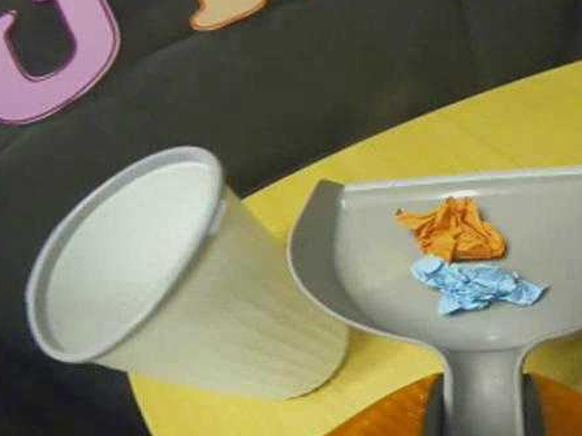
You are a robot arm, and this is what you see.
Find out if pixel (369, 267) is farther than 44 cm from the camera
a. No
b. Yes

a. No

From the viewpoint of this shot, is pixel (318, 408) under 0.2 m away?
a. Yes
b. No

b. No

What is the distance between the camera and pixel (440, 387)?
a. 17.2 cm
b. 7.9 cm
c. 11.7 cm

c. 11.7 cm

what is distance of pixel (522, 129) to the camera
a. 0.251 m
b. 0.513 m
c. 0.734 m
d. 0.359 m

d. 0.359 m

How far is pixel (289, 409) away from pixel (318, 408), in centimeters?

2.4 cm.

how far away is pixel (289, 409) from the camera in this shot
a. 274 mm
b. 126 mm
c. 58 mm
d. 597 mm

a. 274 mm

